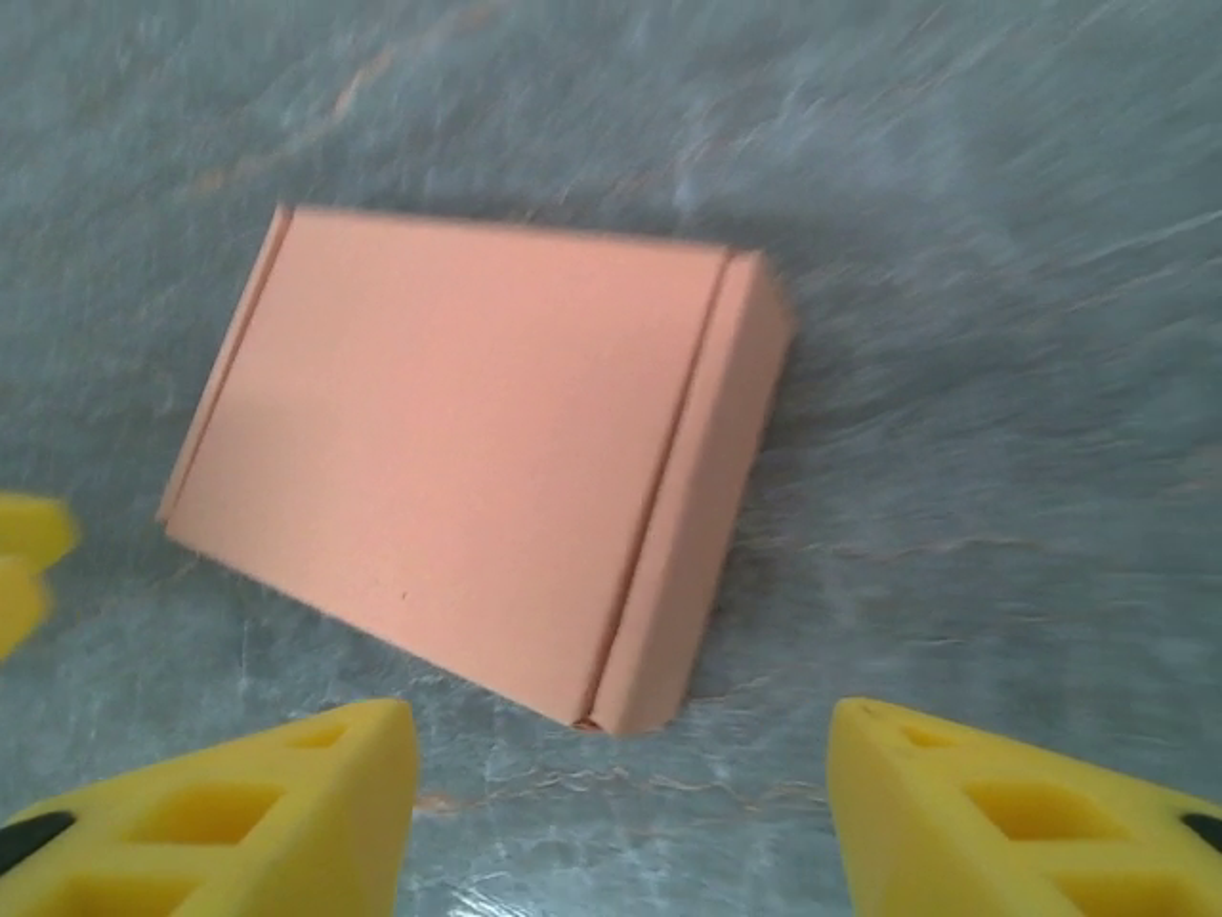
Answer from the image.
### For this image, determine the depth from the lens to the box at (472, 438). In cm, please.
approx. 17.1 cm

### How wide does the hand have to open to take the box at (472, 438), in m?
approx. 0.101 m

